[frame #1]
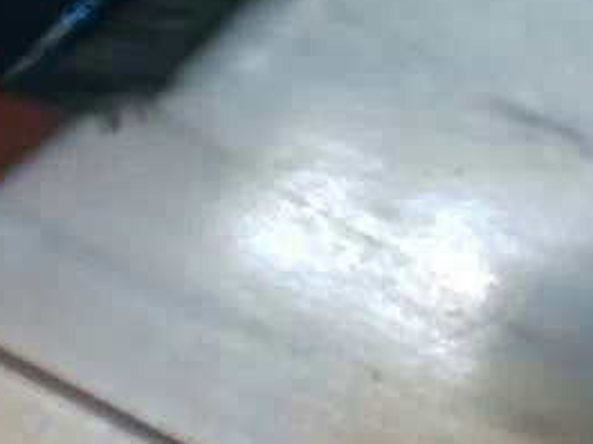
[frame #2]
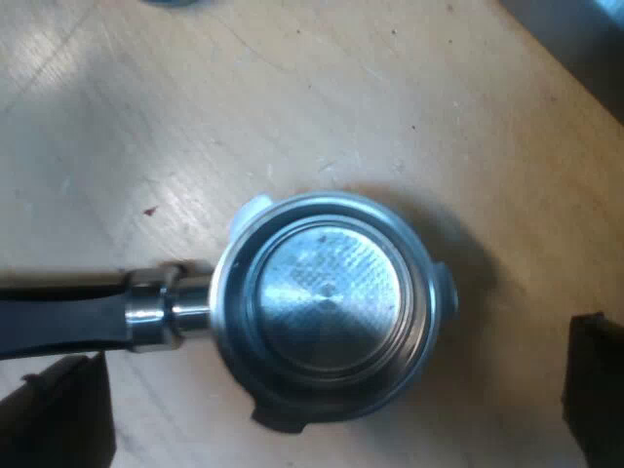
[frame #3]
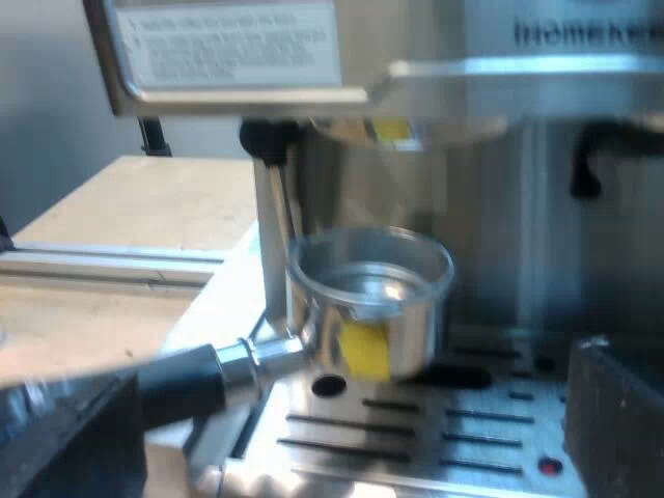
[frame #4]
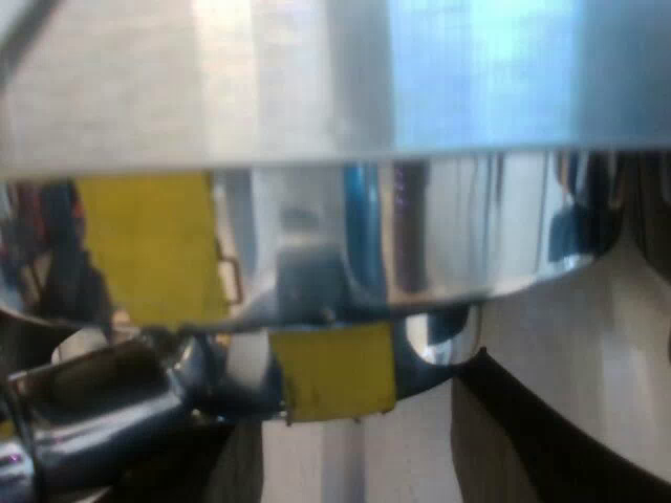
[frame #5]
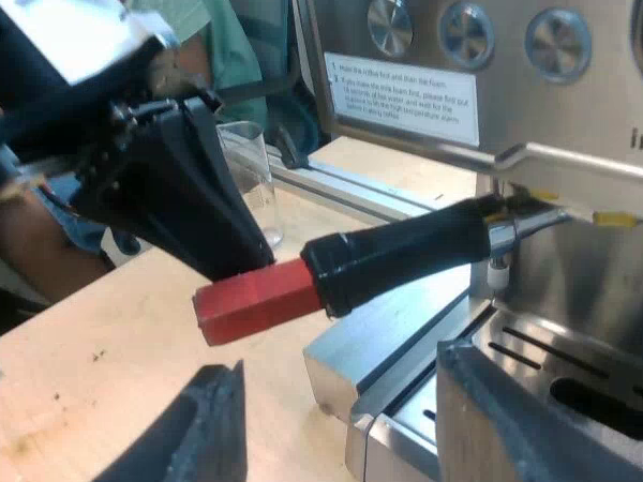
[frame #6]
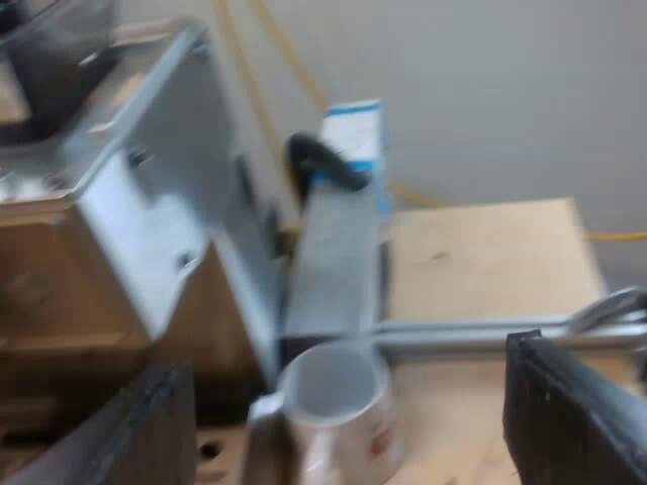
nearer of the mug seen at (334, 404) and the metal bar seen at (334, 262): mug
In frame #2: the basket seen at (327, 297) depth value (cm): 16.6
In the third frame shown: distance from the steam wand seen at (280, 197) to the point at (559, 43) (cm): 19.2
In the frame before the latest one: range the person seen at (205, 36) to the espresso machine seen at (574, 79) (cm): 118.4
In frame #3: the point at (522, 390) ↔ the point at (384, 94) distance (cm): 19.1
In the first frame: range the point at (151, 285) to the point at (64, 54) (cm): 4.2
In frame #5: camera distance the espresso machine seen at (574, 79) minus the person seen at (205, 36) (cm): -109.2
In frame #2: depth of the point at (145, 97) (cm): 19.5
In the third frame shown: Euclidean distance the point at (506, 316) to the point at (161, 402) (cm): 22.2
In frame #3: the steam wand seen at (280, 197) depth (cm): 34.2
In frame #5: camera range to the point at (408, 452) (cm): 34.6
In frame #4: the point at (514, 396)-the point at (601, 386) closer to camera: point at (514, 396)
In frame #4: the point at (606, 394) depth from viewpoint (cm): 16.4
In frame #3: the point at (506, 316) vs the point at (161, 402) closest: point at (161, 402)
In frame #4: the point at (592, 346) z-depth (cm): 16.3
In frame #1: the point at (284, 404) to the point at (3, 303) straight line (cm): 4.8
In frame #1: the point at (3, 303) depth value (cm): 20.8
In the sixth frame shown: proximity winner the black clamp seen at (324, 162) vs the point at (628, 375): point at (628, 375)
